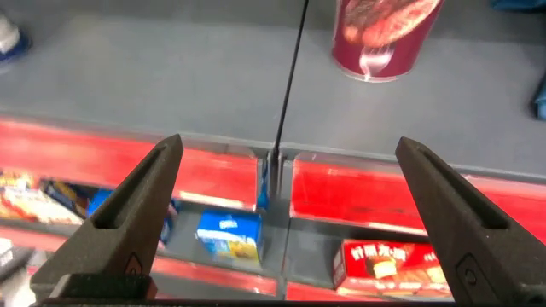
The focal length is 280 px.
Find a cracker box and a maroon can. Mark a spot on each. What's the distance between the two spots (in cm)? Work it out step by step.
Cracker box: pixel (228, 234), depth: about 46.1 cm
Maroon can: pixel (384, 26), depth: about 18.8 cm
Difference across the image: about 26.5 cm
Depth difference = 46.1 - 18.8 = 27.3 cm
Straight-line distance = sqrt(difference across the image^2 + depth difference^2) = sqrt(26.5^2 + 27.3^2) = 38.0 cm
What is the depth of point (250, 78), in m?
0.232
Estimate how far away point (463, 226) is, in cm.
7.9
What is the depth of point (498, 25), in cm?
25.5
